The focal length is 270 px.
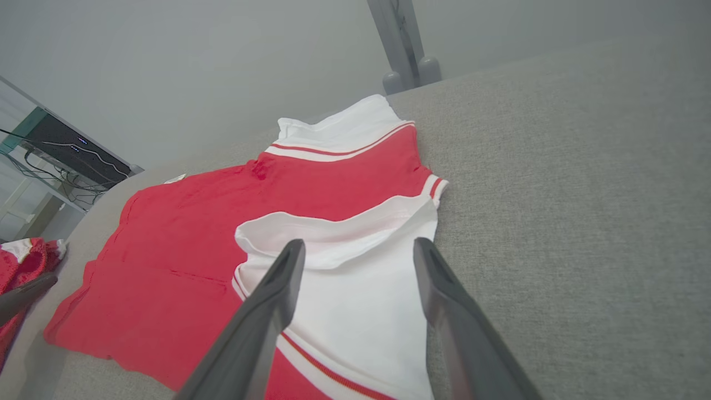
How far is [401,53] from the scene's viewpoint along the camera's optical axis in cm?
51.1

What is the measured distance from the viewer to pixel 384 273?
0.165 m

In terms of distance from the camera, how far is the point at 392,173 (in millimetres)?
198

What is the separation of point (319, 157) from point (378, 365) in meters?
0.175

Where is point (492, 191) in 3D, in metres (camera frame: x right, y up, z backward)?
(0.086, 0.020, -0.171)

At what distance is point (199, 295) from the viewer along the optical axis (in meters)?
0.226

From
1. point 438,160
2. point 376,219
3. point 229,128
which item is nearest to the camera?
point 376,219

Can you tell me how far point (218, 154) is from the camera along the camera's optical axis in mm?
389

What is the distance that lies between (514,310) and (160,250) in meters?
0.326

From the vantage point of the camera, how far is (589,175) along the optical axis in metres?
0.153

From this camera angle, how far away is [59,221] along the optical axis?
1.661m

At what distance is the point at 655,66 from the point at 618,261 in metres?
0.162

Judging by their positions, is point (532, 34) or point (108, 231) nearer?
point (108, 231)

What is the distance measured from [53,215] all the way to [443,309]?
2.633 m

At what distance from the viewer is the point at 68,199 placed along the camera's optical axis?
4.643 feet

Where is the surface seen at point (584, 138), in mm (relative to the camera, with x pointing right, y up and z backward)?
(144, 53, -168)

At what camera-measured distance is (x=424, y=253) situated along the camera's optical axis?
92mm

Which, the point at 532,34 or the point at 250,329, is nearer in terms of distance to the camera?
the point at 250,329

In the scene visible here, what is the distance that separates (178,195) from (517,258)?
14.45 inches

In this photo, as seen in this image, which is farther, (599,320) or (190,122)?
(190,122)

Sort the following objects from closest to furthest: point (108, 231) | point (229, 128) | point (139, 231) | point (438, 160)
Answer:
point (438, 160), point (139, 231), point (108, 231), point (229, 128)

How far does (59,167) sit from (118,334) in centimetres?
167.8

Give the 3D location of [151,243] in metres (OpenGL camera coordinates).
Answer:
(-0.229, -0.024, -0.304)
